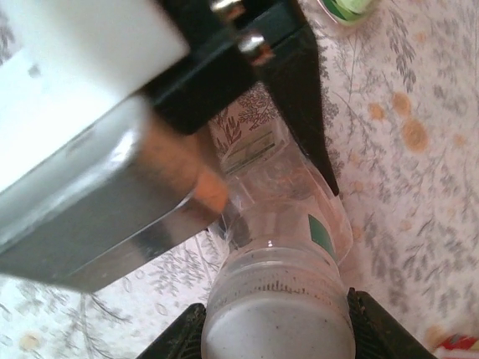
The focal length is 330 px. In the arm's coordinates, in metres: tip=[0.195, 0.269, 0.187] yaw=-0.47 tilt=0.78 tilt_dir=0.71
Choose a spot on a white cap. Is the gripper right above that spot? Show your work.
White cap: at (276, 335)
Going straight down, the gripper lands at: (276, 312)
Error right in the image ≈ -0.006 m
Error up in the image ≈ -0.003 m
Image right, in the arm's axes = (cos(yaw), sin(yaw)) = (cos(-0.47), sin(-0.47)) = (0.892, -0.453)
Image up, in the arm's axes = (-sin(yaw), cos(yaw)) = (0.453, 0.892)
Move = error right × image right + error up × image up = -0.006 × (0.892, -0.453) + (-0.003) × (0.453, 0.892) = (-0.007, 0.000) m
New position = tip + move = (0.195, 0.269) + (-0.007, 0.000) = (0.188, 0.269) m
Distance to move = √((-0.007)² + 0.000²) = 0.007 m
Lined up (within 0.02 m)? 0.007 < 0.02, so yes
